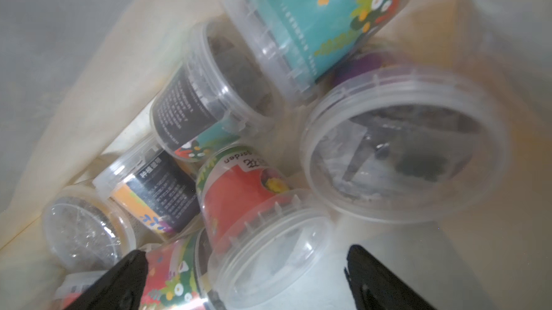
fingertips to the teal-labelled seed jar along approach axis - 38 mm
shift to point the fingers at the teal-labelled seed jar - right 23 mm, up 95 mm
